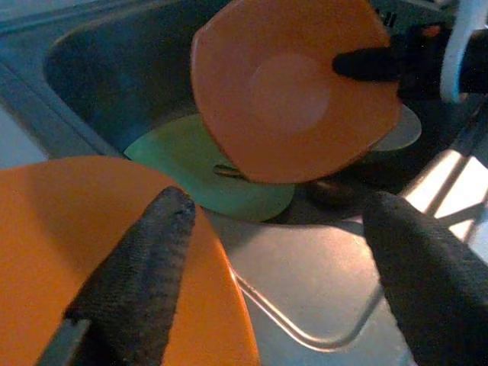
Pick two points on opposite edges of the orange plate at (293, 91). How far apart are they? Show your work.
Actual span ~ 19.0 cm
Edge pixels: (194, 91), (396, 91)
Span in the image = 396 - 194 = 202 px
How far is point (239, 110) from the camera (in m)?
0.326
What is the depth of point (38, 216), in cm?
15.3
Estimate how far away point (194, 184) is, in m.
0.360
